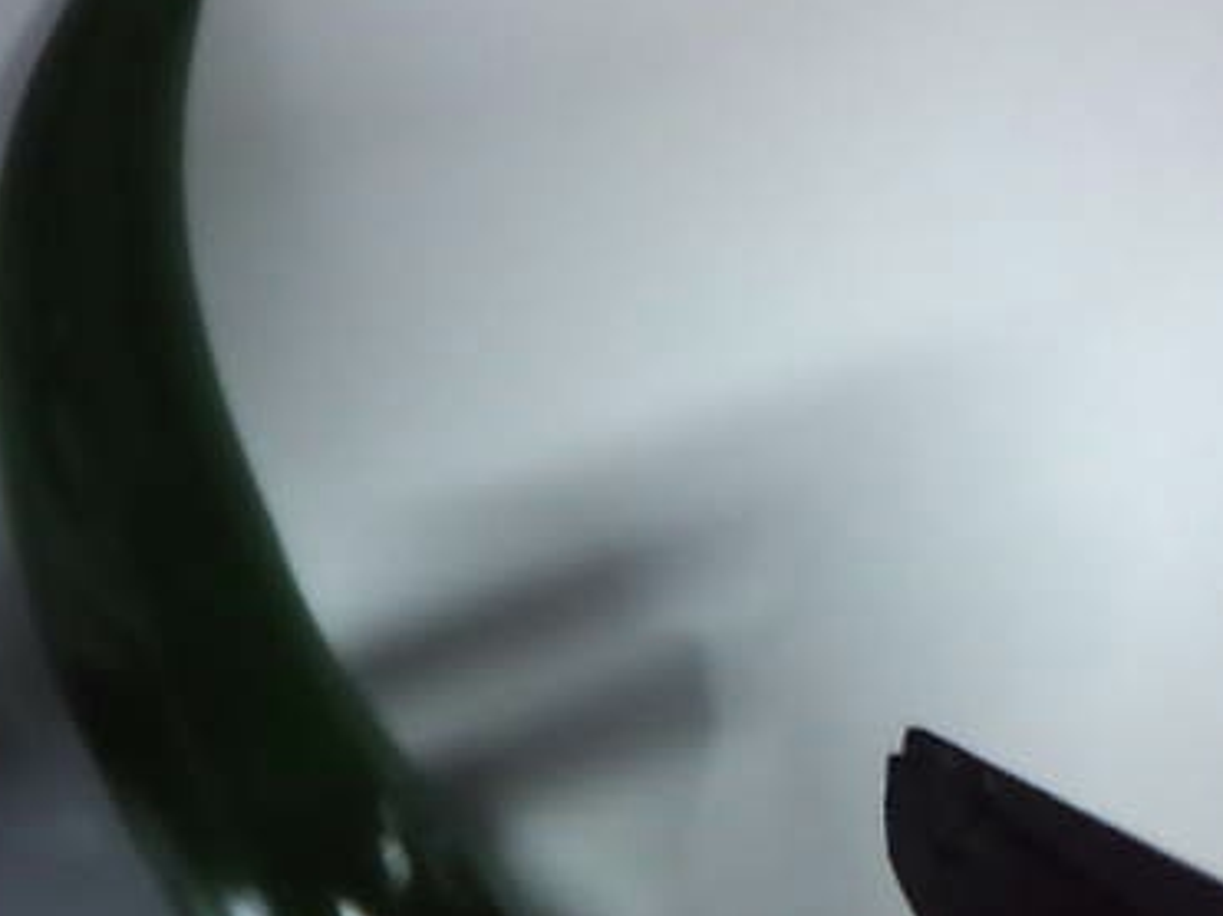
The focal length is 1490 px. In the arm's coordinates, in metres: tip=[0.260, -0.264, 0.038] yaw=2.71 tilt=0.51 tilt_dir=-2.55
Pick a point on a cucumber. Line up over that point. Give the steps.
Cucumber: pixel (196, 621)
Spot straight below the gripper: (396, 789)
Offset right in the picture: about -0.019 m
Offset up in the picture: about 0.015 m
Picture right, in the arm's axes = (cos(yaw), sin(yaw)) = (cos(2.71), sin(2.71)) = (-0.908, 0.418)
Picture up, in the arm's axes = (-sin(yaw), cos(yaw)) = (-0.418, -0.908)
Move = offset right * picture right + offset up * picture up = -0.019 * (-0.908, 0.418) + 0.015 * (-0.418, -0.908) = (0.011, -0.022) m
Goal = tip + move = (0.260, -0.264) + (0.011, -0.022) = (0.271, -0.286) m
Length of the move = sqrt(0.011^2 + (-0.022)^2) = 0.025 m
Lined up already (within 0.02 m)? 0.025 >= 0.02, so no
